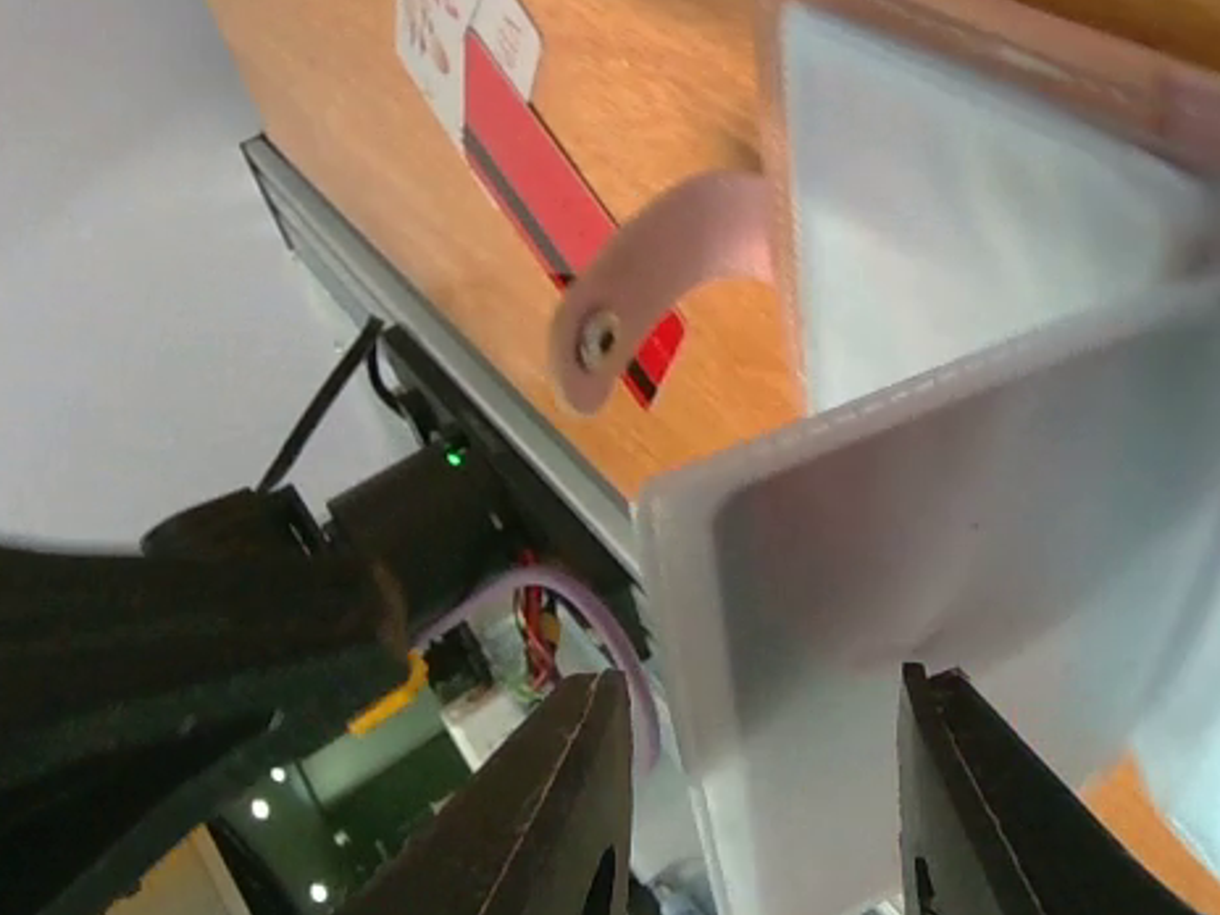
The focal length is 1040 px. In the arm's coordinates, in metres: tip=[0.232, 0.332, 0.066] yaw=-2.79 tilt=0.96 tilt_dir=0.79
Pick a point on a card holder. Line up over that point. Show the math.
Card holder: pixel (1160, 332)
Spot straight below the gripper: (764, 724)
Offset right in the picture ≈ 0.006 m
Offset up in the picture ≈ 0.034 m
Picture right, in the arm's axes = (cos(yaw), sin(yaw)) = (cos(-2.79), sin(-2.79)) = (-0.939, -0.344)
Picture up, in the arm's axes = (-sin(yaw), cos(yaw)) = (0.344, -0.939)
Move = offset right · picture right + offset up · picture up = 0.006 · (-0.939, -0.344) + 0.034 · (0.344, -0.939) = (0.006, -0.034) m
Goal = tip + move = (0.232, 0.332) + (0.006, -0.034) = (0.238, 0.298) m
Length of the move = √(0.006² + (-0.034)²) = 0.035 m
Lined up before moving (within 0.02 m)? 0.035 ≥ 0.02, so no
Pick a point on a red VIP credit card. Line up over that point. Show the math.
Red VIP credit card: pixel (521, 166)
Spot straight below the gripper: (764, 724)
Offset right in the picture ≈ -0.161 m
Offset up in the picture ≈ -0.052 m (measured in the arm's xy plane; from this camera angle, the point appears above the landing spot)
Picture right, in the arm's axes = (cos(yaw), sin(yaw)) = (cos(-2.79), sin(-2.79)) = (-0.939, -0.344)
Picture up, in the arm's axes = (-sin(yaw), cos(yaw)) = (0.344, -0.939)
Move = offset right · picture right + offset up · picture up = -0.161 · (-0.939, -0.344) + (-0.052) · (0.344, -0.939) = (0.133, 0.104) m
Goal = tip + move = (0.232, 0.332) + (0.133, 0.104) = (0.365, 0.436) m
Length of the move = √(0.133² + 0.104²) = 0.169 m
Lined up before moving (within 0.02 m)? 0.169 ≥ 0.02, so no
